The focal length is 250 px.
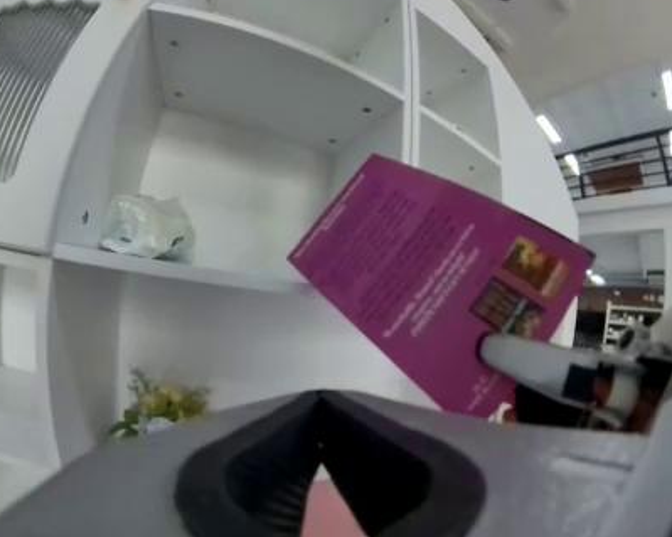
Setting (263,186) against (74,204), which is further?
(263,186)

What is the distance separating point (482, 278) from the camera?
17.9cm

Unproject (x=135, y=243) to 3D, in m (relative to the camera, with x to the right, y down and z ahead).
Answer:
(-0.257, -0.033, 0.268)

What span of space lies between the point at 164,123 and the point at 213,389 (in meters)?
0.54

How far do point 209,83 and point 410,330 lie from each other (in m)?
0.46

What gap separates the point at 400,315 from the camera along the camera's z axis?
201mm

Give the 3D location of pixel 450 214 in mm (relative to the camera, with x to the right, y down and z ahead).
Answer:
(95, -44, 201)

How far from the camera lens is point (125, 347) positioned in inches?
14.21

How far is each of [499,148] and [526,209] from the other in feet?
2.53

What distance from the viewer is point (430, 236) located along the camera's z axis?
0.21m

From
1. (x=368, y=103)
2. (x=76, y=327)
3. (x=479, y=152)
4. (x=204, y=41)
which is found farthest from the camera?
(x=479, y=152)

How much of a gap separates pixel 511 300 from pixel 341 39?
68.9 cm

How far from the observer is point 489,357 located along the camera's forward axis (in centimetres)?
15.4

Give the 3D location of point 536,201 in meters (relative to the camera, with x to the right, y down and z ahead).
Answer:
(1.048, -0.343, 1.141)

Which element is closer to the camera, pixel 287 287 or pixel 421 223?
pixel 421 223

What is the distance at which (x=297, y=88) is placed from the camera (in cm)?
34.8

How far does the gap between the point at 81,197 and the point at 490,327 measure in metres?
0.40

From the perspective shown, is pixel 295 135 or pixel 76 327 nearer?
pixel 76 327

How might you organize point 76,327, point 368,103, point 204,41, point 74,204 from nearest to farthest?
point 74,204 < point 76,327 < point 204,41 < point 368,103

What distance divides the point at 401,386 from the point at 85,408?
2.302ft

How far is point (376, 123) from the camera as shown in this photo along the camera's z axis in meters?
0.42

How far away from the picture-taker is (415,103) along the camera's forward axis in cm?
36.8

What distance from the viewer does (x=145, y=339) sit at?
1.246 ft
